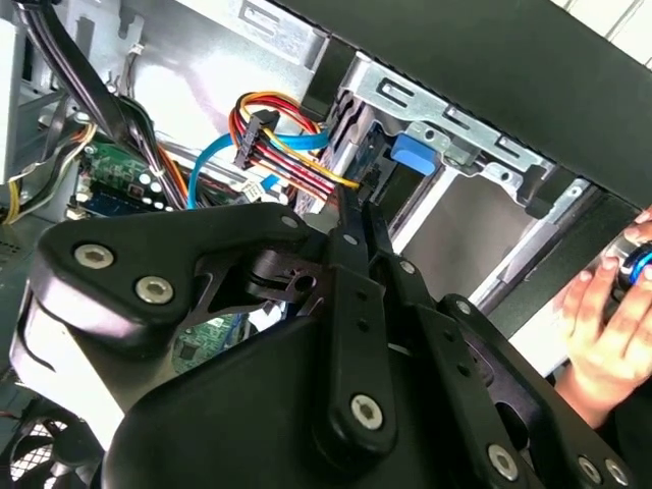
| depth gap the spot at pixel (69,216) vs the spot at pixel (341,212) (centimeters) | 16.3 |
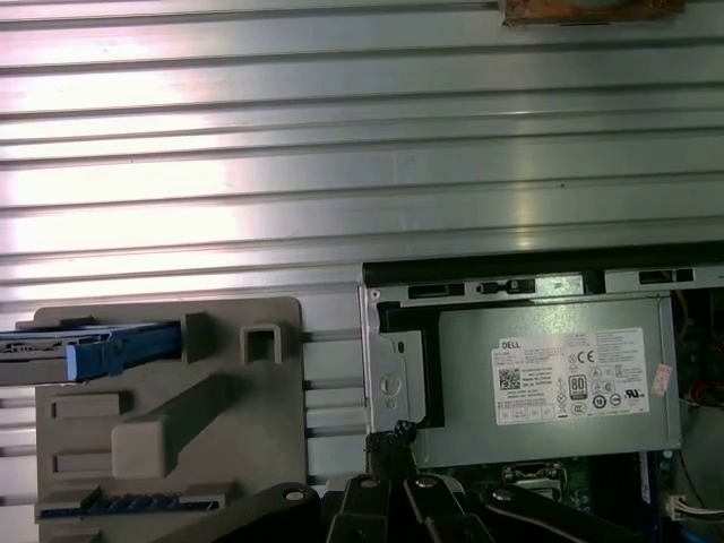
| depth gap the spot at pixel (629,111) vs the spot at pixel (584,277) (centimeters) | 17.6 |
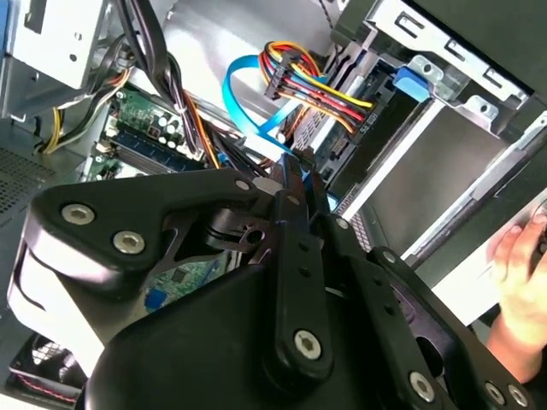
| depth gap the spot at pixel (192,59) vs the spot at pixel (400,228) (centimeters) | 5.0 |
